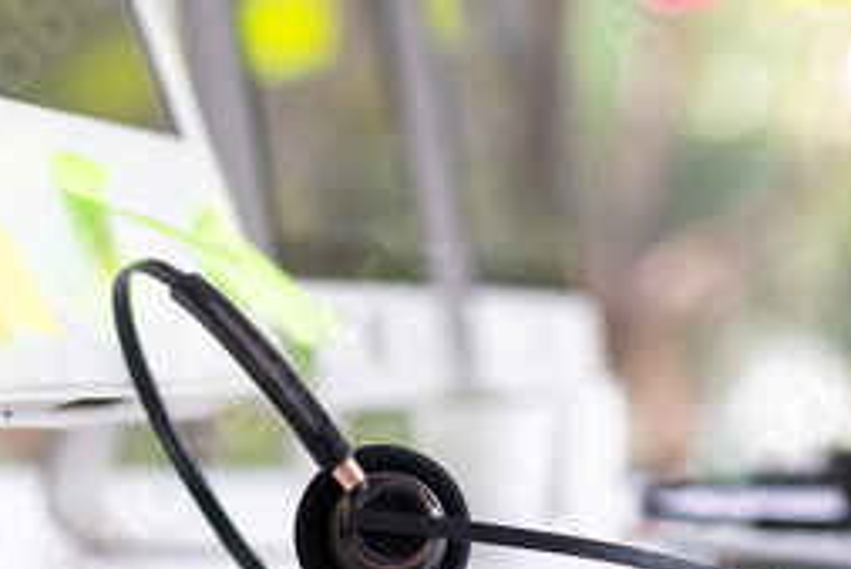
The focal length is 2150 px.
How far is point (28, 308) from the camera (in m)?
0.748
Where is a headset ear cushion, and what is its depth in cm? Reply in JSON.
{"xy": [331, 523], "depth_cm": 70.8}
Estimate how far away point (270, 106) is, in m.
1.090
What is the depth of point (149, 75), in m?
0.894
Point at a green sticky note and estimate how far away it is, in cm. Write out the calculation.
Position in the image: (260, 284)
Edge pixels: (196, 227), (324, 338)
Size in pixels = sqrt((324 - 196)^2 + (338 - 227)^2) = 169 px
Real size: about 7.0 cm
Distance from the camera = focal length * real size / size in pixels = 2150 * 7.0 / 169 = 89.1 cm
